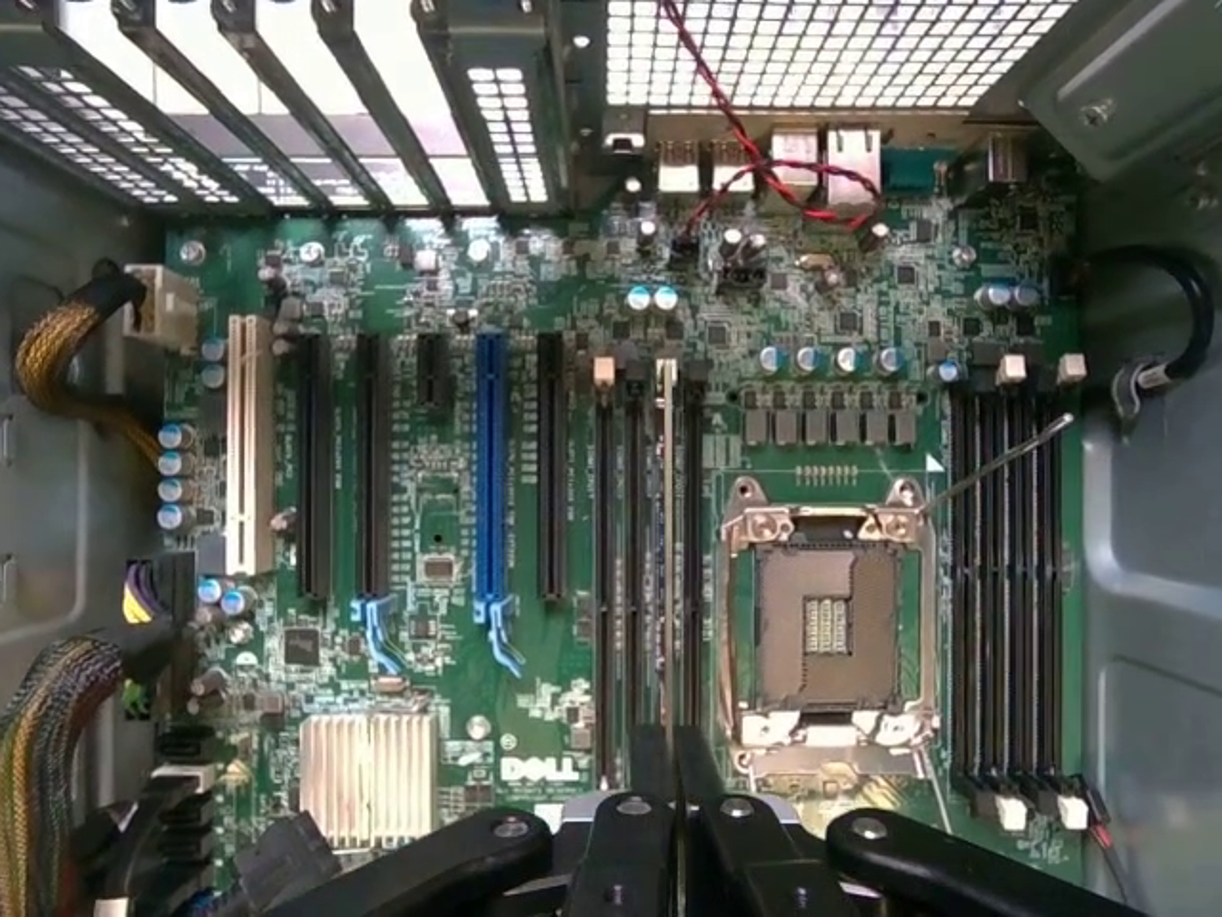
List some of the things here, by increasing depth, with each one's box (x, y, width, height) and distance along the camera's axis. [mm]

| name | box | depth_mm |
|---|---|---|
| yellow black cable bundle | [0, 617, 178, 300] | 177 |
| yellow black cable bundle | [15, 262, 143, 200] | 193 |
| black cable | [1088, 245, 126, 139] | 209 |
| yellow black cable bundle | [122, 562, 46, 63] | 224 |
| black cable | [69, 800, 65, 100] | 236 |
| black cable | [99, 776, 98, 124] | 239 |
| black cable | [1088, 825, 61, 88] | 242 |
| silver heatsink | [300, 713, 137, 139] | 253 |
| green computer motherboard | [166, 180, 917, 701] | 254 |

